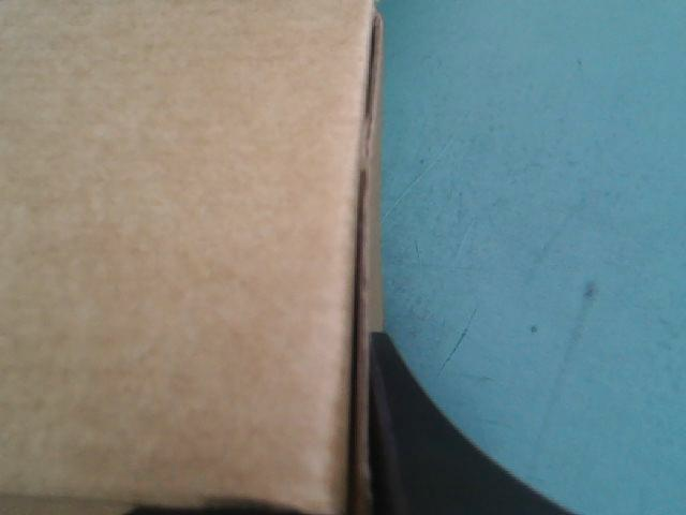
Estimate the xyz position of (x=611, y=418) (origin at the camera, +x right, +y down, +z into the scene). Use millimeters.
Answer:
(138, 95, 274)

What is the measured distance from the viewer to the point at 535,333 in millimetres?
288

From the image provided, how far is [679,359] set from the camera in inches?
10.96

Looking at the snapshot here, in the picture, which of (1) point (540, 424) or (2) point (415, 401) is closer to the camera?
(2) point (415, 401)

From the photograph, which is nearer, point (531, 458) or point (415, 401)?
point (415, 401)

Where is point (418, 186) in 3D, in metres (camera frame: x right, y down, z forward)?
(0.046, -0.028, 0.318)

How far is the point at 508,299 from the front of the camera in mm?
294

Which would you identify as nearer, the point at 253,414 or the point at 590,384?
the point at 253,414

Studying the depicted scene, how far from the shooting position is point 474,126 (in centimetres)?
32.6

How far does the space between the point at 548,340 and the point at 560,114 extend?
0.136m

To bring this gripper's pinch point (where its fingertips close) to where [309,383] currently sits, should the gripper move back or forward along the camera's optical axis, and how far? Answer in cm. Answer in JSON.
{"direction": "back", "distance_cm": 4.5}

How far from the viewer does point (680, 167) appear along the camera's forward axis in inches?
12.09

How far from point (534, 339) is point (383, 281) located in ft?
0.285

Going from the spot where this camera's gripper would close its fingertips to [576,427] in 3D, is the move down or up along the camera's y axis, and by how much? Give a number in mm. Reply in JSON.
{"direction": "down", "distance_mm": 68}

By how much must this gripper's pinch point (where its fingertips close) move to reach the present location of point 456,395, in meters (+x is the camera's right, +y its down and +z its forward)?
(0.060, 0.055, 0.161)

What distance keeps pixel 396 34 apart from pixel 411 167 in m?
0.095

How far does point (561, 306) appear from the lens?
0.955 ft

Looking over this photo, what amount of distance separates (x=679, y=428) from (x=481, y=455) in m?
0.256

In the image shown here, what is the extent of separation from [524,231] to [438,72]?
115mm

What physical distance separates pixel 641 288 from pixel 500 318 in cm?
7.7

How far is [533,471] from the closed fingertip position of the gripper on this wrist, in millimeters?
197

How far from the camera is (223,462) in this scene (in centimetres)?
6.7

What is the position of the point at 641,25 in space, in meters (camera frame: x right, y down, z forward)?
(0.188, -0.130, 0.336)

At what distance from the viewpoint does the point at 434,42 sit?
0.346m

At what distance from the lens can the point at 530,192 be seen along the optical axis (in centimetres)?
31.1
